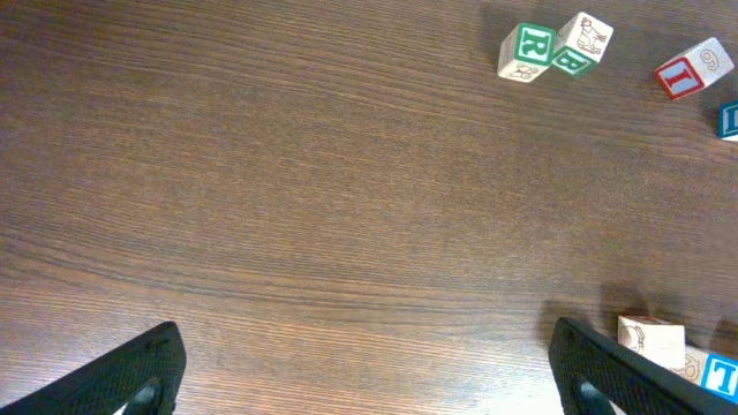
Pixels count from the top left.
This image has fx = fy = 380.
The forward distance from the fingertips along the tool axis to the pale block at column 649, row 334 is 5.2 inches.
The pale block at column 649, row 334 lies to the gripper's right.
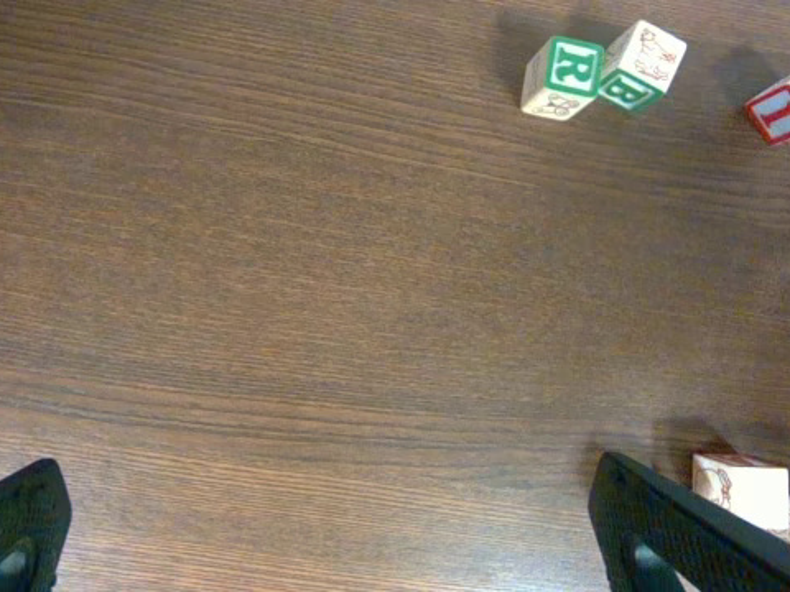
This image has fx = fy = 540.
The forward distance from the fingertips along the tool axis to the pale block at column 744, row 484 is 5.1 inches.
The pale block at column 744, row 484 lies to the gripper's right.
